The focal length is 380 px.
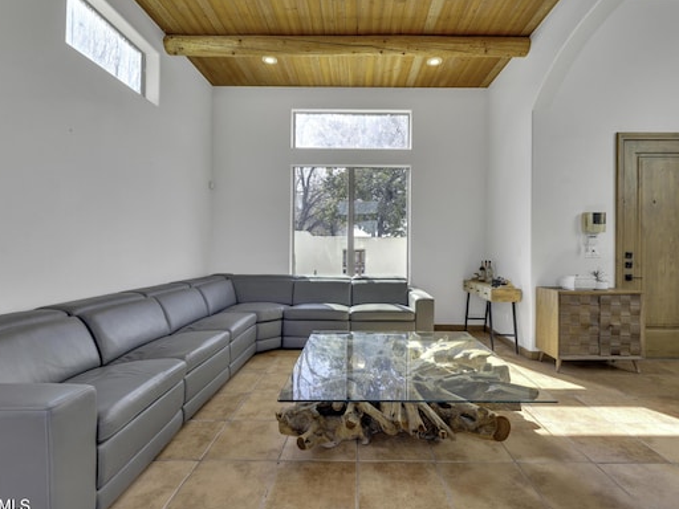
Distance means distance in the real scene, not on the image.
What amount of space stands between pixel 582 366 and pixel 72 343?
4136 millimetres

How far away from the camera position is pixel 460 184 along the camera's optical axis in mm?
5189

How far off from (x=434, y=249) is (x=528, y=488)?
3638 millimetres

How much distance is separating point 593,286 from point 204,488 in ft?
11.8

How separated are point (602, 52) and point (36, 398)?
5122mm

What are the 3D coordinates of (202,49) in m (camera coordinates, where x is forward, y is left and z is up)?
(4.10, 1.44, 2.16)

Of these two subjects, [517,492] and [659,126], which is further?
[659,126]

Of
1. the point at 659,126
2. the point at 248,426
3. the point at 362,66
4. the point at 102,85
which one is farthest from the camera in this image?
the point at 362,66

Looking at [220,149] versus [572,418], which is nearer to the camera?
[572,418]

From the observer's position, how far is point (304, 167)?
17.5 ft

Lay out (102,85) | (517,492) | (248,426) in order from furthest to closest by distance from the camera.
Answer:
(102,85) → (248,426) → (517,492)

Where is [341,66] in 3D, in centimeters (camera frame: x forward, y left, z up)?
(465, -3, 229)

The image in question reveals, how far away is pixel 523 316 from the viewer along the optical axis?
407 centimetres

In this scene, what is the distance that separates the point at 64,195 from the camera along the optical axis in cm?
271

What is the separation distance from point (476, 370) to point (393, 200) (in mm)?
3373

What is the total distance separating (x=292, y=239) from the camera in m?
5.35

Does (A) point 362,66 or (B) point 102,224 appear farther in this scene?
(A) point 362,66

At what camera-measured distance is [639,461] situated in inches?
77.8

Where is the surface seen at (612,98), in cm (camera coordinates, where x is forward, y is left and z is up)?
(376, -281, 161)

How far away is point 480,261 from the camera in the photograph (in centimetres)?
517

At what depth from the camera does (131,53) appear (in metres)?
3.69

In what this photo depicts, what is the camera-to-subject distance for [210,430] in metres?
2.44

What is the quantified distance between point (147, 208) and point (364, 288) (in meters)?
2.53
